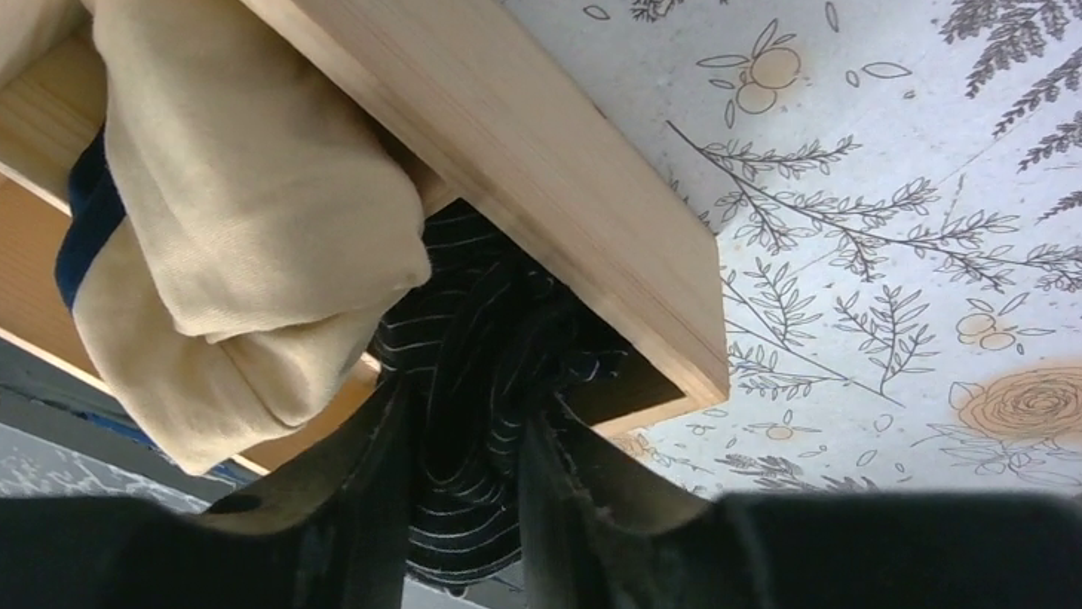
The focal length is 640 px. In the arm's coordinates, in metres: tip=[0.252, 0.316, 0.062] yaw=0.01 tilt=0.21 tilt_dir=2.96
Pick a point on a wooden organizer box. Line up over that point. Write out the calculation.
Wooden organizer box: pixel (407, 31)
Going straight down, the gripper lands at: (464, 371)
Gap right in the picture ≈ -0.012 m
Gap up in the picture ≈ 0.072 m
Picture right, in the arm's axes = (cos(yaw), sin(yaw)) = (cos(0.01), sin(0.01)) = (1.000, 0.010)
Picture up, in the arm's axes = (-sin(yaw), cos(yaw)) = (-0.010, 1.000)
Move = gap right × picture right + gap up × picture up = -0.012 × (1.000, 0.010) + 0.072 × (-0.010, 1.000) = (-0.013, 0.072) m
Target = tip + move = (0.252, 0.316) + (-0.013, 0.072) = (0.239, 0.388) m
Length of the move = √((-0.013)² + 0.072²) = 0.073 m
Lined up already (within 0.02 m)? 0.073 ≥ 0.02, so no
